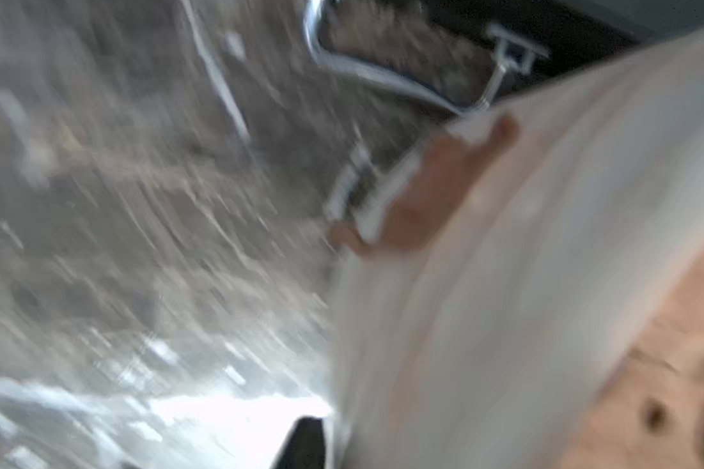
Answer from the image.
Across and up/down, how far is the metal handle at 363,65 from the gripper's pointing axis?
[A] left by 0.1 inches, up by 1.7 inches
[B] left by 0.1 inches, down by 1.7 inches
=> [A]
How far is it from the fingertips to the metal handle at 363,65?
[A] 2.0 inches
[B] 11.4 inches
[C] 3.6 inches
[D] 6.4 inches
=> [D]
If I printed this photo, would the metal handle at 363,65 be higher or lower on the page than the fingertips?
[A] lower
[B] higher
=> [B]
